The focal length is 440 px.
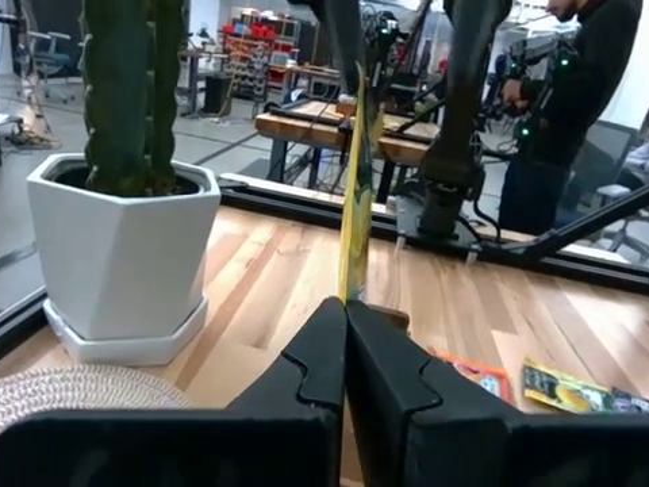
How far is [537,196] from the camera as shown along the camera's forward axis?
1746 mm

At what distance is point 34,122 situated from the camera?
3.548 metres

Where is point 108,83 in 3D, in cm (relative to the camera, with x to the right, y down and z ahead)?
(-14.4, -10.7, 28.7)

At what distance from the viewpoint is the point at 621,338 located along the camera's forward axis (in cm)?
52.7

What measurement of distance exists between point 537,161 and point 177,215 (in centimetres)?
169.9

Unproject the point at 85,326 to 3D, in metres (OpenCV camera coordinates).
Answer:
(-0.176, 0.061, 0.314)

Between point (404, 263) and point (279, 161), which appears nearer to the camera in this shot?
point (404, 263)

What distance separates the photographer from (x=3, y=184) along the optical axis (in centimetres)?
269.3

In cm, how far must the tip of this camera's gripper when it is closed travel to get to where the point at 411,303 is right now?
42.1

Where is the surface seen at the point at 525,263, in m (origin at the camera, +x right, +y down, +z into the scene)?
(0.305, 0.030, 0.674)

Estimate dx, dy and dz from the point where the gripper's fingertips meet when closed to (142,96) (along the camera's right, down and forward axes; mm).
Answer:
(-130, -120, 183)

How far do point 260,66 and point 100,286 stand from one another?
524.1 centimetres

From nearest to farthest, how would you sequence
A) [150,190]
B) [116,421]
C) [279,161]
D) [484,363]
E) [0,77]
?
[116,421], [150,190], [484,363], [279,161], [0,77]

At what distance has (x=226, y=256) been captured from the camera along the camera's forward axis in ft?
1.789

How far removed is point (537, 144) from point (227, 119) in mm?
4232

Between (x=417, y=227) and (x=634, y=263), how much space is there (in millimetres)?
364

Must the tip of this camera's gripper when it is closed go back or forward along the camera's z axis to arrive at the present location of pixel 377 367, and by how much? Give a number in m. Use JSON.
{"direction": "back", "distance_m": 0.038}

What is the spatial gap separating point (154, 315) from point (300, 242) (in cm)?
31.3

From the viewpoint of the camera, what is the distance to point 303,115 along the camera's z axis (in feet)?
5.957

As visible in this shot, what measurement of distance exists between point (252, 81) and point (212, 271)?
5107 millimetres

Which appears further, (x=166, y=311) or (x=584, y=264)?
(x=584, y=264)

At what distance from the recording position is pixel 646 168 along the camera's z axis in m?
2.836

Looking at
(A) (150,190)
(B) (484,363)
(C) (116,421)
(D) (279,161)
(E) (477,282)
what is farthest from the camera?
(D) (279,161)

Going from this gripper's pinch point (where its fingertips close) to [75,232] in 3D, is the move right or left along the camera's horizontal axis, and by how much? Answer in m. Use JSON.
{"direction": "left", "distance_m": 0.175}

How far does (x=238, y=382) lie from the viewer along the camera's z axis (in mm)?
345

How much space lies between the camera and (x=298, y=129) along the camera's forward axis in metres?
1.664

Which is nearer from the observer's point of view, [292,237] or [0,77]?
[292,237]
